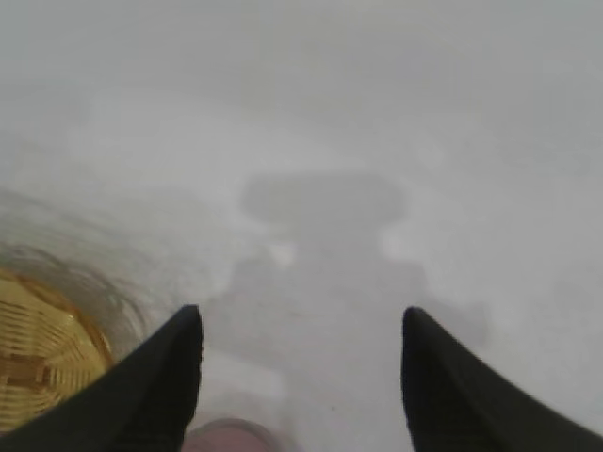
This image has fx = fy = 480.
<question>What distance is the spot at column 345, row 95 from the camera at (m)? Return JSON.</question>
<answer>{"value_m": 0.252}</answer>
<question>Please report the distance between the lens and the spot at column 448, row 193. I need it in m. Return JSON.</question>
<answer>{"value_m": 0.244}</answer>
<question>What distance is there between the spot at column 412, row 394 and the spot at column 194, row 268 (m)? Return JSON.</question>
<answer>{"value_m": 0.159}</answer>
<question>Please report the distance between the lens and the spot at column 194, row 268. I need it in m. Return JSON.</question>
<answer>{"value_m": 0.248}</answer>
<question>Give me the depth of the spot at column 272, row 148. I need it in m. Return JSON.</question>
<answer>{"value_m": 0.251}</answer>
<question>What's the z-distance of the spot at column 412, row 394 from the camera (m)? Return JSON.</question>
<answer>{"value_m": 0.111}</answer>
